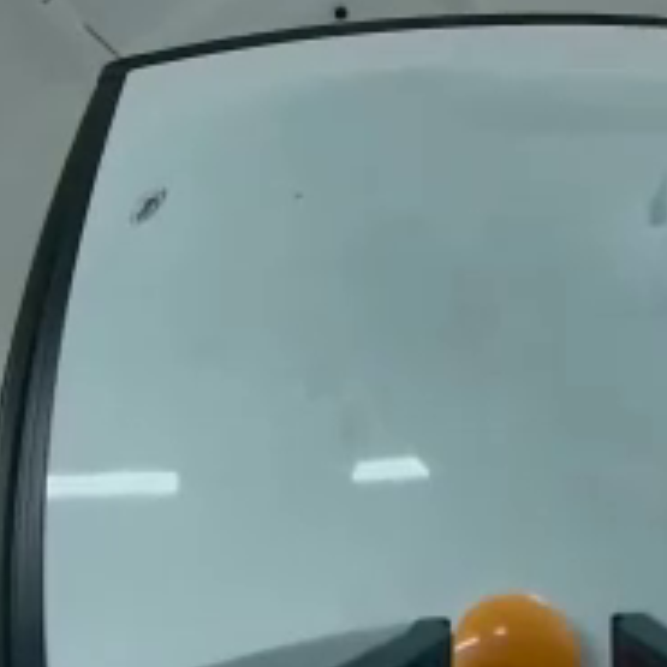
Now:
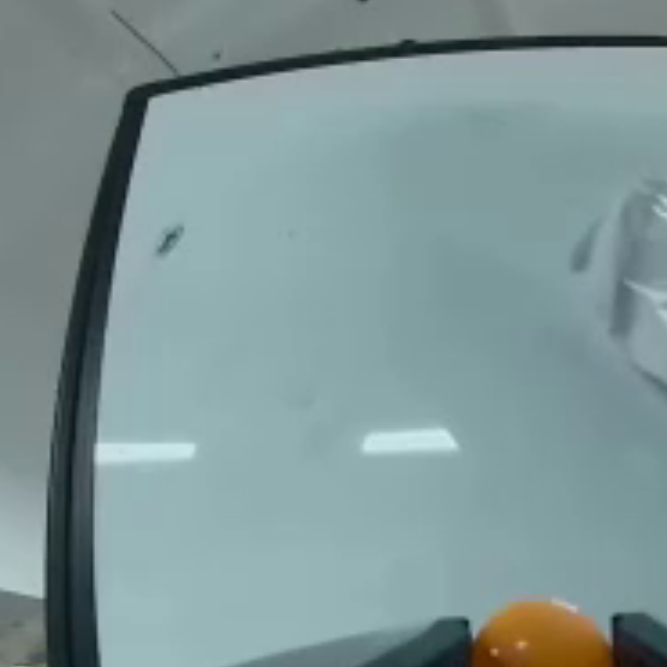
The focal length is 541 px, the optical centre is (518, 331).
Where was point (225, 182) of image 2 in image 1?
[212, 146]
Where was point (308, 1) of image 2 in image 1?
[285, 20]
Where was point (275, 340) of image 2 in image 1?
[281, 315]
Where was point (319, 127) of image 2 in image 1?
[320, 92]
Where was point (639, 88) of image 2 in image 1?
[664, 61]
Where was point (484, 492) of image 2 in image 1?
[581, 495]
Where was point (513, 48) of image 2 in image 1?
[524, 23]
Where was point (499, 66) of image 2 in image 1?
[513, 38]
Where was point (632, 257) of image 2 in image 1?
out of view
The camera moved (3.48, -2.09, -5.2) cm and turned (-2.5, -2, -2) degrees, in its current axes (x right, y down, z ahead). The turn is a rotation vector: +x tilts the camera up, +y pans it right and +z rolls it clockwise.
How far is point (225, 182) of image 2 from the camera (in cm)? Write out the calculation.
Match in image 1: (212, 146)
Lens distortion: too large to triangulate
Depth by eye: about 31.0 cm
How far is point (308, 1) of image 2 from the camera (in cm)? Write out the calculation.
Match in image 1: (285, 20)
Lens distortion: too large to triangulate
Depth by eye: about 208.9 cm
